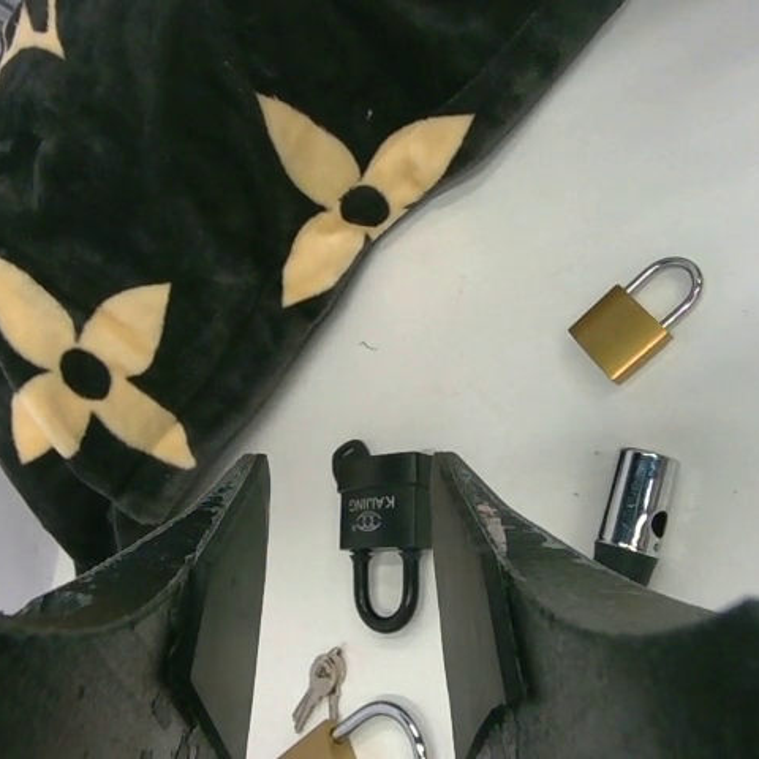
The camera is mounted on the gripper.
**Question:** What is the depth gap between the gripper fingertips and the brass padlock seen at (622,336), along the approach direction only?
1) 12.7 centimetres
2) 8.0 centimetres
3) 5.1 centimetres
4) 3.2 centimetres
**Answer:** 1) 12.7 centimetres

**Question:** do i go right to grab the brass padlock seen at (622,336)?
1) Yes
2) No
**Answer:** 1) Yes

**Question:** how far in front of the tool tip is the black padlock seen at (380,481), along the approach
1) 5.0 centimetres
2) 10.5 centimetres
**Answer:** 2) 10.5 centimetres

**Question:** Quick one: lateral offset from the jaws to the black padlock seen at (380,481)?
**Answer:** 1.3 centimetres right

